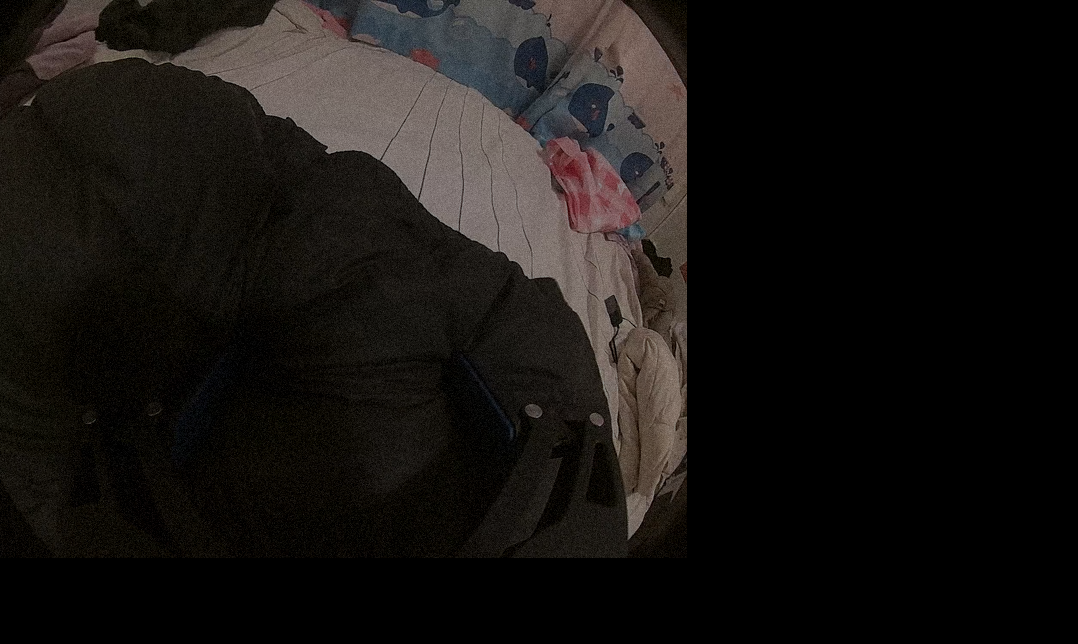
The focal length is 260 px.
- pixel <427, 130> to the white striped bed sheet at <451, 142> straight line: 51 mm
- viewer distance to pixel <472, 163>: 385 mm
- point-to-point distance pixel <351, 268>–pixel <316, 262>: 16 mm
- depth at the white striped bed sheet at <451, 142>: 411 mm
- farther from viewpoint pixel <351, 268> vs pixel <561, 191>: pixel <561, 191>
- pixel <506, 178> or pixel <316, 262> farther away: pixel <506, 178>
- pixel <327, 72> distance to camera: 428 mm
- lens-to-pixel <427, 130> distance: 406 mm
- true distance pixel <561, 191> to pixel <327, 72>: 602 mm
